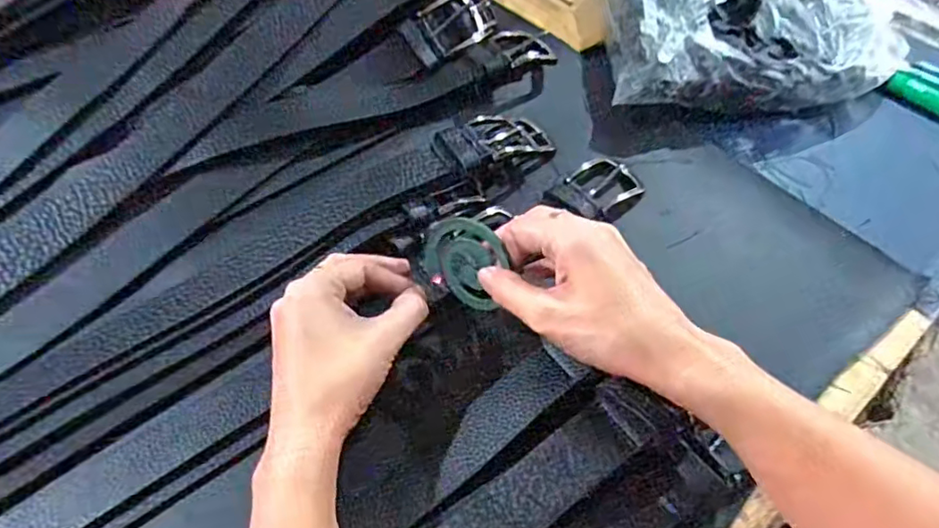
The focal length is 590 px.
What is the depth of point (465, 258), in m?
0.359
